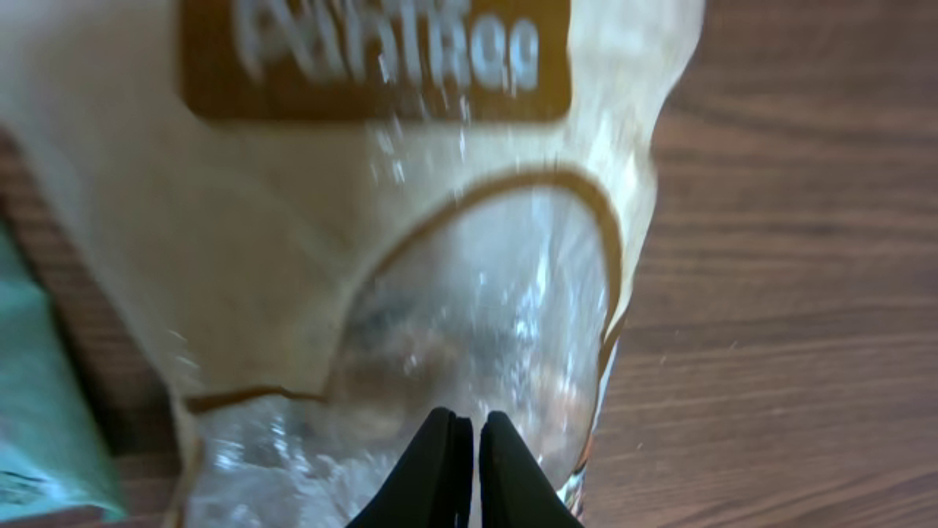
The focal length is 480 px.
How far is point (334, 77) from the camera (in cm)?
10.5
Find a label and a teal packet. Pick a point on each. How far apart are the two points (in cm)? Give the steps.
Label: at (287, 59), depth ≈ 10.2 cm
Teal packet: at (56, 468), depth ≈ 10.5 cm
Difference across the image ≈ 10.4 cm
Depth difference = 10.5 − 10.2 = 0.3 cm
Straight-line distance = √(difference across the image² + depth difference²) = √(10.4² + 0.3²) = 10.4 cm
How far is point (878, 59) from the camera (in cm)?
13.5
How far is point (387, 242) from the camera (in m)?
0.120
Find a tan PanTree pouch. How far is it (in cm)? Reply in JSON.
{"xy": [346, 173], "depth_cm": 11.3}
